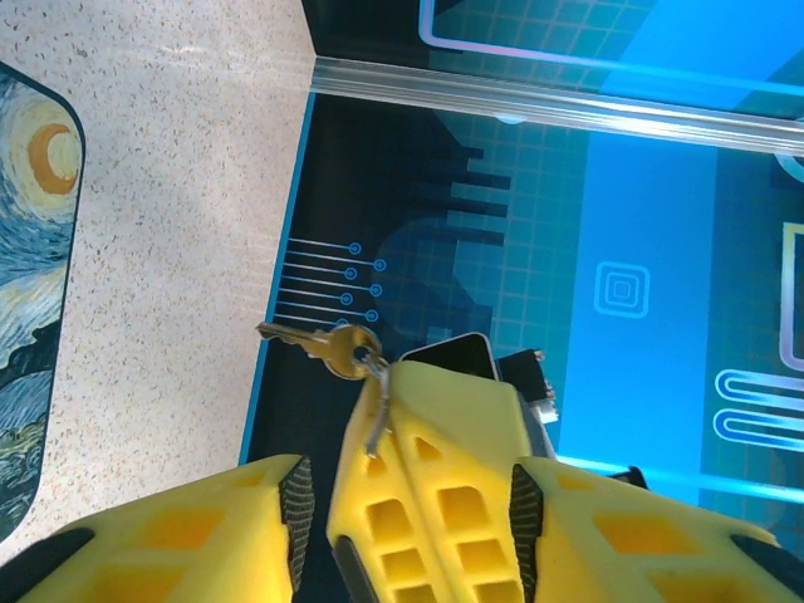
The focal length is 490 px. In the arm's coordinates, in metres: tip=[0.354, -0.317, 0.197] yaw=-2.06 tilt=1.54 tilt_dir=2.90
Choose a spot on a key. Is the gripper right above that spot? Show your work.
Key: pixel (336, 346)
Where the gripper would land: left of the picture
Error right in the picture ≈ 0.014 m
Error up in the picture ≈ -0.029 m
Picture right, in the arm's axes = (cos(yaw), sin(yaw)) = (cos(-2.06), sin(-2.06)) = (-0.470, -0.883)
Picture up, in the arm's axes = (-sin(yaw), cos(yaw)) = (0.883, -0.470)
Move = error right × picture right + error up × picture up = 0.014 × (-0.470, -0.883) + (-0.029) × (0.883, -0.470) = (-0.032, 0.001) m
Target = tip + move = (0.354, -0.317) + (-0.032, 0.001) = (0.322, -0.316) m
Length of the move = √((-0.032)² + 0.001²) = 0.032 m
Lined up (within 0.02 m)? 0.032 ≥ 0.02, so no
